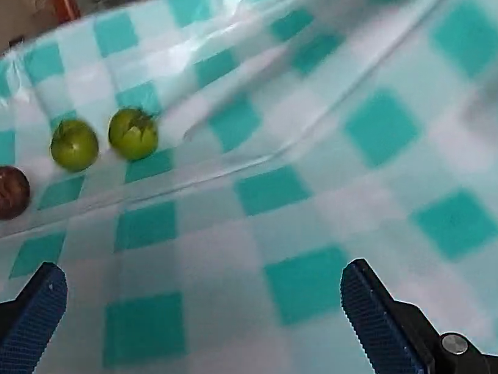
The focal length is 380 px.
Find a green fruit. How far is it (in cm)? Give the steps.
Pixel: (75, 142)
Endpoints: (74, 119), (74, 171)
Apparent span = 171 - 119 = 52 px
True span ≈ 6.5 cm
Distance = focal length · true span / apparent span = 380 · 6.5 / 52 = 47.5 cm
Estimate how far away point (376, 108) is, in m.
0.302
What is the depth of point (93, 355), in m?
0.216
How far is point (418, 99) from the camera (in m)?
0.276
